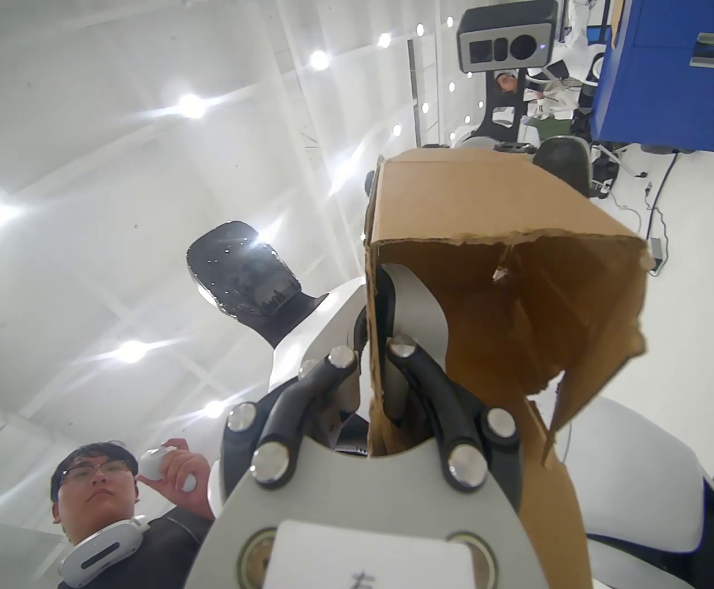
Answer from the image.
distance camera to the surface at (x=222, y=558): 0.04 metres.
the carton located at (x=474, y=201) observed depth: 0.09 metres.
the surface at (x=84, y=297) z-depth: 2.77 metres.
measured depth of the surface at (x=421, y=375): 0.08 metres.
the surface at (x=294, y=216) distance from lens: 4.14 metres.
